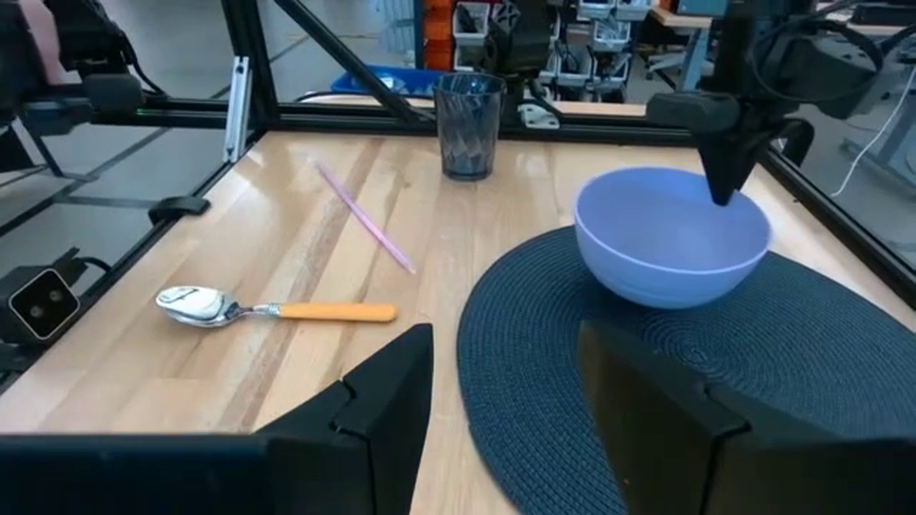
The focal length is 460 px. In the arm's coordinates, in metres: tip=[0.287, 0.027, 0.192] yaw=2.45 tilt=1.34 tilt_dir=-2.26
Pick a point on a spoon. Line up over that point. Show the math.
Spoon: pixel (202, 306)
Spot straight below the gripper: below the picture
Gap right in the picture ≈ -0.221 m
Gap up in the picture ≈ 0.206 m
Picture right, in the arm's axes = (cos(yaw), sin(yaw)) = (cos(2.45), sin(2.45)) = (-0.770, 0.638)
Picture up, in the arm's axes = (-sin(yaw), cos(yaw)) = (-0.638, -0.770)
Move = gap right * picture right + gap up * picture up = -0.221 * (-0.770, 0.638) + 0.206 * (-0.638, -0.770) = (0.039, -0.300) m
Goal = tip + move = (0.287, 0.027) + (0.039, -0.300) = (0.326, -0.273) m
Length of the move = sqrt(0.039^2 + (-0.300)^2) = 0.303 m
Lined up before moving (within 0.02 m)? 0.303 >= 0.02, so no
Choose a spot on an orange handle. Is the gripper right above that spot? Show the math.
Orange handle: pixel (309, 312)
Spot straight below the gripper: below the picture
Gap right in the picture ≈ -0.139 m
Gap up in the picture ≈ 0.215 m
Picture right, in the arm's axes = (cos(yaw), sin(yaw)) = (cos(2.45), sin(2.45)) = (-0.770, 0.638)
Picture up, in the arm's axes = (-sin(yaw), cos(yaw)) = (-0.638, -0.770)
Move = gap right * picture right + gap up * picture up = -0.139 * (-0.770, 0.638) + 0.215 * (-0.638, -0.770) = (-0.030, -0.254) m
Goal = tip + move = (0.287, 0.027) + (-0.030, -0.254) = (0.257, -0.227) m
Length of the move = sqrt((-0.030)^2 + (-0.254)^2) = 0.256 m
Lined up (within 0.02 m)? 0.256 >= 0.02, so no
